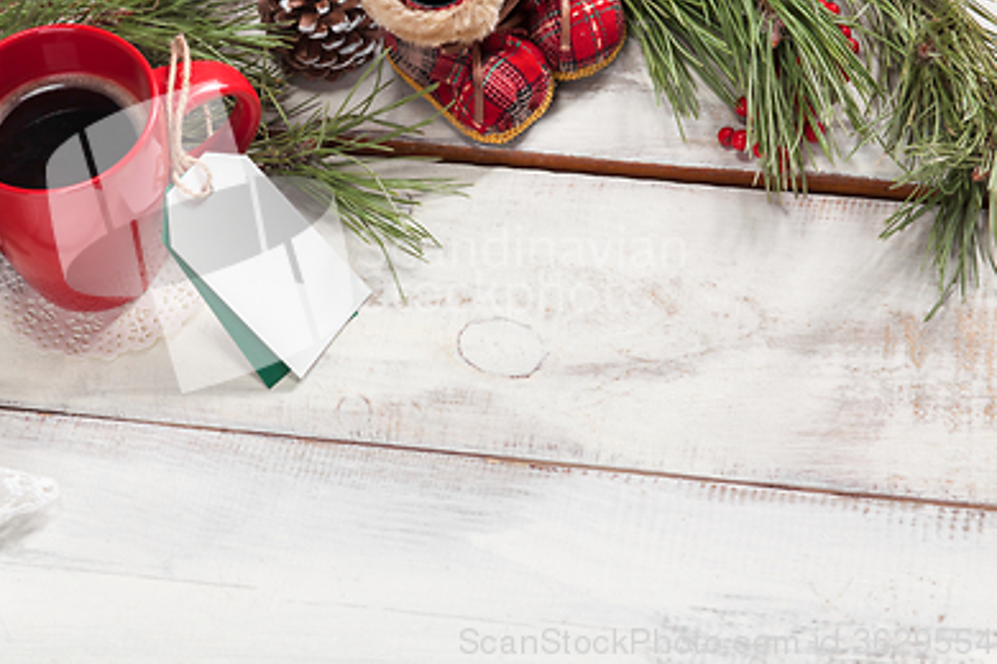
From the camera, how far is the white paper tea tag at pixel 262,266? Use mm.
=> About 499 millimetres.
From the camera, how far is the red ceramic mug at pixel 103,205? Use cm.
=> About 45.0 centimetres.
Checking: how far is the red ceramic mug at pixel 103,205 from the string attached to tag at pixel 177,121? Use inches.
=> About 1.5 inches.
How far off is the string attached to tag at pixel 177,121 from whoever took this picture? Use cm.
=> About 45.5 centimetres.
